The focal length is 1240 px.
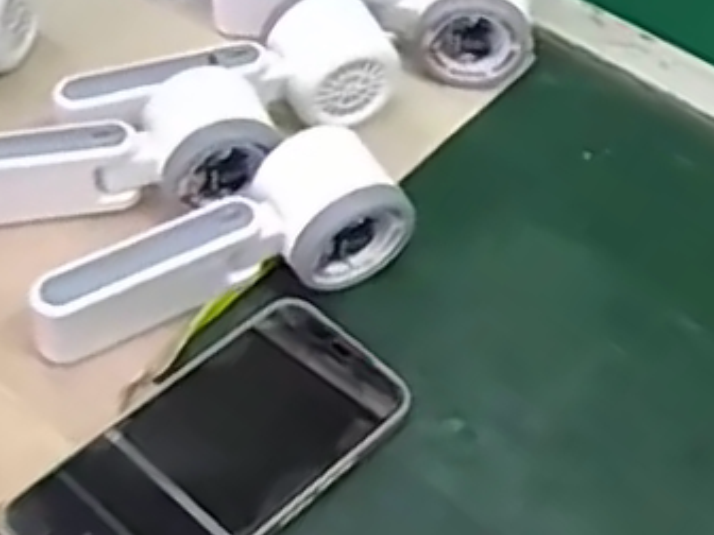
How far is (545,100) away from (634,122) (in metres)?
0.047

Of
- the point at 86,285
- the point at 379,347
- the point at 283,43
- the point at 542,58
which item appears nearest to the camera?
the point at 86,285

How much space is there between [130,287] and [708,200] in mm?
295

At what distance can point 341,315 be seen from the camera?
55.5 centimetres

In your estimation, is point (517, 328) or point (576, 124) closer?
point (517, 328)

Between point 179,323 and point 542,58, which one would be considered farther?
point 542,58

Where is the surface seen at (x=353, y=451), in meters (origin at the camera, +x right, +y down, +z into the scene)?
(-0.002, 0.073, 0.501)

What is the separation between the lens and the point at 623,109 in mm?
660

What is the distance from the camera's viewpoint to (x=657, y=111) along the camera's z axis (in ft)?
2.175

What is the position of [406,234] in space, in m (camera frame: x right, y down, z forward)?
(0.022, -0.015, 0.561)

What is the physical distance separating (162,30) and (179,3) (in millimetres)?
27

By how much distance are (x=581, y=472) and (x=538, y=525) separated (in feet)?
0.103

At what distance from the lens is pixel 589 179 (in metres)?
0.625

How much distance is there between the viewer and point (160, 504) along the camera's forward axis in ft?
1.551

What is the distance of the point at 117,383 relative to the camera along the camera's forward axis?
1.685ft

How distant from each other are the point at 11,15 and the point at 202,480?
271mm

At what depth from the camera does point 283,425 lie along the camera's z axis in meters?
0.498

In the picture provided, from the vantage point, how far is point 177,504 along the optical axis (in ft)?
1.553

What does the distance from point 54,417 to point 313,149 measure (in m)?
0.159

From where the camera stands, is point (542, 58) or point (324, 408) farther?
point (542, 58)

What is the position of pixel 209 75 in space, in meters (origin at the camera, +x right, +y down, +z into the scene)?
(-0.070, -0.091, 0.582)

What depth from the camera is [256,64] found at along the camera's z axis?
1.947 feet

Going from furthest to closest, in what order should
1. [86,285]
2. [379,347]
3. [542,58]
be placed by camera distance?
[542,58], [379,347], [86,285]
